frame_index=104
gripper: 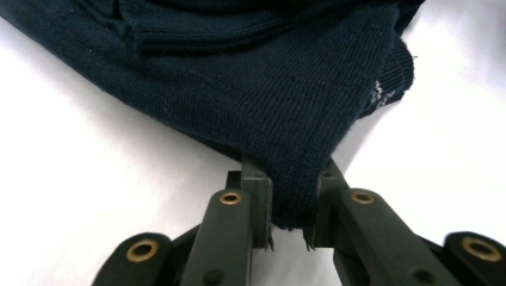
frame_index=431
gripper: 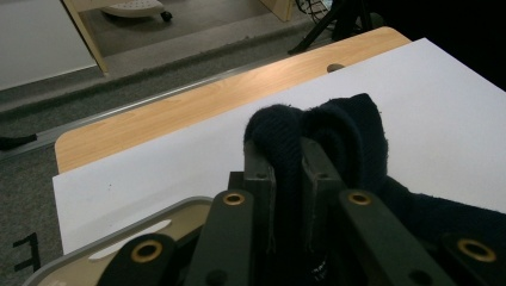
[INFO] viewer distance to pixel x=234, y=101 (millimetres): 492
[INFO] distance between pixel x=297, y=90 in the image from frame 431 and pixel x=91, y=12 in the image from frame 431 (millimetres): 1766
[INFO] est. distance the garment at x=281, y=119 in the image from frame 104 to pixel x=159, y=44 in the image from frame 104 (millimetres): 64
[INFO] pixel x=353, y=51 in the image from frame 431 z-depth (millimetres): 606
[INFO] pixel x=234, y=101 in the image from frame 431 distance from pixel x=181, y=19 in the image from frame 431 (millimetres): 1433
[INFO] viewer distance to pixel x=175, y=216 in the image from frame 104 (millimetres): 103
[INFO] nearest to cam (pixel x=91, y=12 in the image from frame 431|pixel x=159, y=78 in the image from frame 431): pixel x=159, y=78 in the image from frame 431
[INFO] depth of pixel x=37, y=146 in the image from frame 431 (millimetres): 1076
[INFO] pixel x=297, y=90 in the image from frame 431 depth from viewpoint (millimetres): 491
